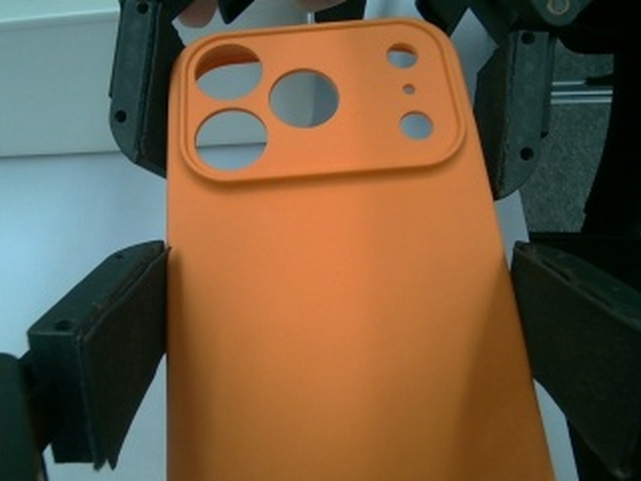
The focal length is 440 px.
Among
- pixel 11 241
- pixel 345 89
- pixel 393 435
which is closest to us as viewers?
pixel 393 435

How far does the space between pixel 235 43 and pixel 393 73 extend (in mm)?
38

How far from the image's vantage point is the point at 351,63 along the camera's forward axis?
10.2 cm

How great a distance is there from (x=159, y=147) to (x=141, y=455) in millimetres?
133

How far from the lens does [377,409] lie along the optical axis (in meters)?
0.08

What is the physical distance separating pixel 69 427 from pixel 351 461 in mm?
46

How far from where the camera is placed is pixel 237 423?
0.08 meters

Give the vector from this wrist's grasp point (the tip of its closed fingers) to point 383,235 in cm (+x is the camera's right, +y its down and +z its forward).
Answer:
(1.1, -0.9, -2.4)

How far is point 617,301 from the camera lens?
6.5 cm

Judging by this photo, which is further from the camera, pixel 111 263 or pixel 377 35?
pixel 377 35

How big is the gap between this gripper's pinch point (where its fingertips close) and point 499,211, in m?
0.14

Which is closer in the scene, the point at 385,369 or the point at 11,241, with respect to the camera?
the point at 385,369

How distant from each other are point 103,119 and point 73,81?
0.03 meters

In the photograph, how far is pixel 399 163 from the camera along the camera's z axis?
0.09 metres

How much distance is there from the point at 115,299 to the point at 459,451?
2.52 inches

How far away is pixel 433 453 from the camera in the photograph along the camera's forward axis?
77 millimetres

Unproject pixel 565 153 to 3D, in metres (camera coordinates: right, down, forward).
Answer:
(0.596, -0.213, 1.098)

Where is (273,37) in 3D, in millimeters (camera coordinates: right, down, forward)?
(-11, -49, 103)

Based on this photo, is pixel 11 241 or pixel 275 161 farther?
pixel 11 241

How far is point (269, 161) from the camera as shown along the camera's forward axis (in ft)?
0.30

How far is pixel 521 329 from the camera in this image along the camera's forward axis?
0.09 metres

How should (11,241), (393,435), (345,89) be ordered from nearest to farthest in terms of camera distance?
1. (393,435)
2. (345,89)
3. (11,241)

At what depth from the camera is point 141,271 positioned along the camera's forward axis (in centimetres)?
7.6

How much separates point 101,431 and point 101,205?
222 millimetres

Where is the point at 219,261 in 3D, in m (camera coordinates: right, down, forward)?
(-0.021, 0.004, 0.087)

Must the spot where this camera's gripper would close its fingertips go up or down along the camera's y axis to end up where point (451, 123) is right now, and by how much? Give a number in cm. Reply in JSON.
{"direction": "up", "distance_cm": 3.3}

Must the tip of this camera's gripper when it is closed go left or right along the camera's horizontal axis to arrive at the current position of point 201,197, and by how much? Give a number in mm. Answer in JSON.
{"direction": "left", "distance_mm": 27}
